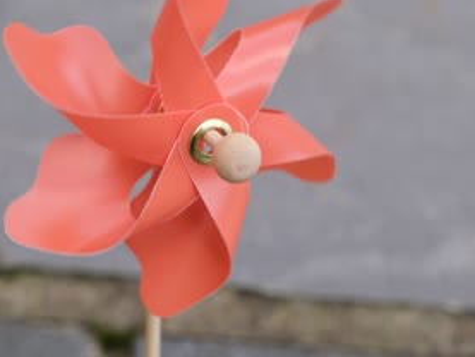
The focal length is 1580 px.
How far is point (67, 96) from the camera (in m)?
0.738
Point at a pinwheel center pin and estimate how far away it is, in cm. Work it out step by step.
Pixel: (225, 150)
Opposite edges: (194, 131), (258, 170)
Size in pixels = √((258 - 194)² + (170 - 131)²) = 75 px
Physical size ≈ 3.2 cm
Distance from the camera = focal length · physical size / size in pixels = 1580 · 3.2 / 75 = 67.4 cm
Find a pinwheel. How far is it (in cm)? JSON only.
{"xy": [162, 136], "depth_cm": 70.4}
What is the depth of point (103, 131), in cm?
69.9
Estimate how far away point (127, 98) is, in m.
0.752
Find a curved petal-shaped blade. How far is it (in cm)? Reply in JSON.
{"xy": [189, 26], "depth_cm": 72.6}
